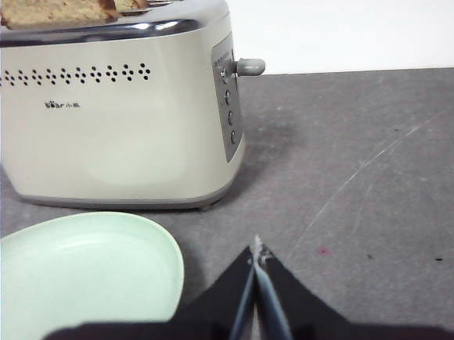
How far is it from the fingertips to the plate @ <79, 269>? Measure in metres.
0.232 metres
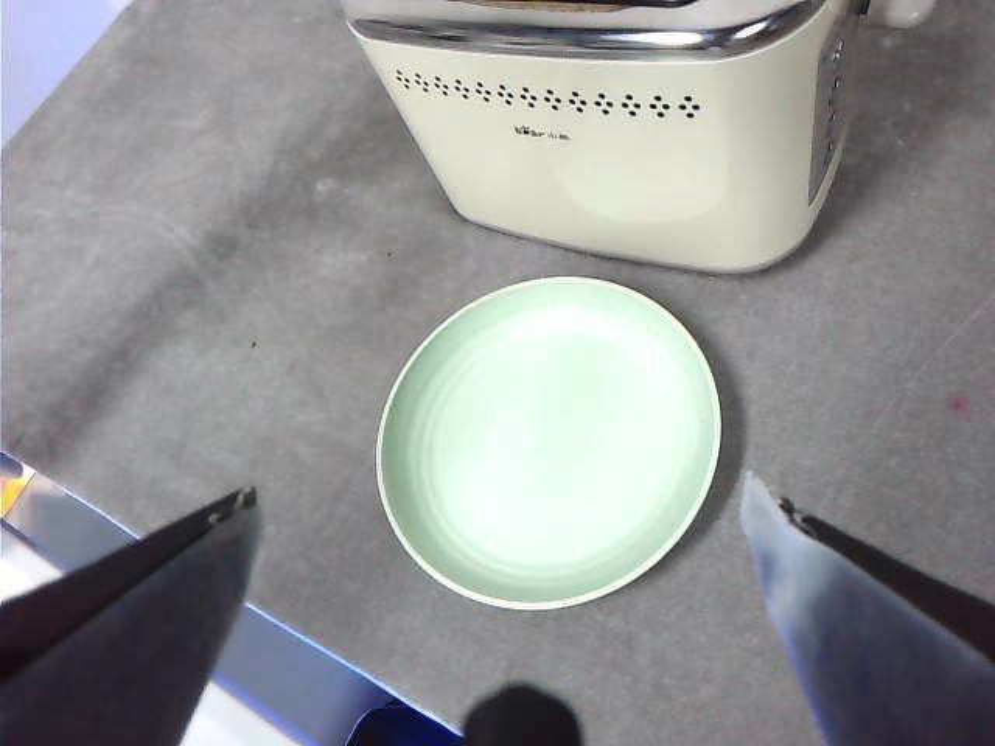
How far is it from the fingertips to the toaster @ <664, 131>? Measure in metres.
0.248 metres
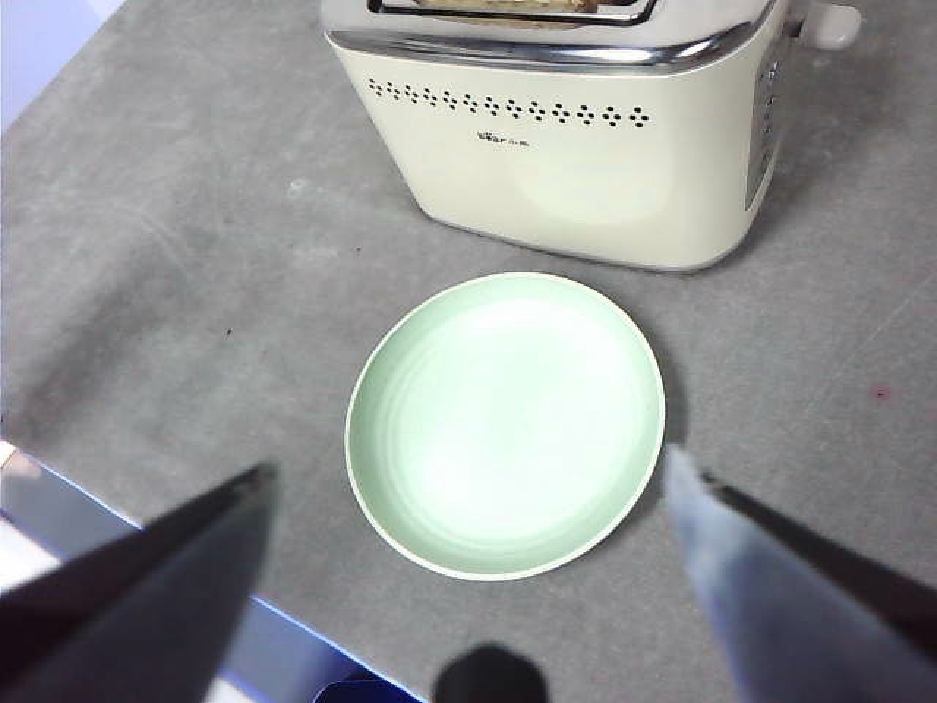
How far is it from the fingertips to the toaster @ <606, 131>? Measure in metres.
0.251 metres
